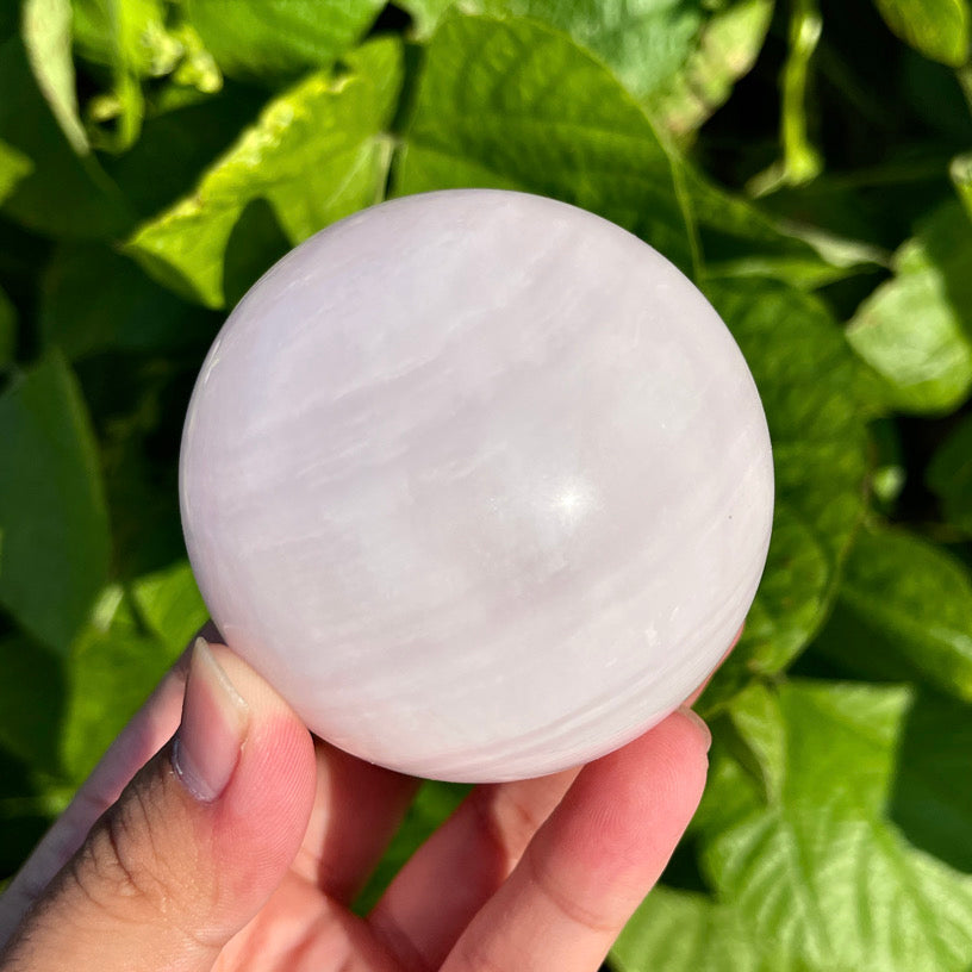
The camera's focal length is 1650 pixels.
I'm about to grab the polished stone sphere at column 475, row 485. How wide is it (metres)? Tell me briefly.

0.070 m, roughly.

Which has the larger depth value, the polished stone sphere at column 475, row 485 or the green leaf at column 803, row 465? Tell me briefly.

Farther: the green leaf

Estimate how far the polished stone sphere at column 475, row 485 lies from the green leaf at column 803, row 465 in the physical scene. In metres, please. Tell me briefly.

roughly 0.085 m

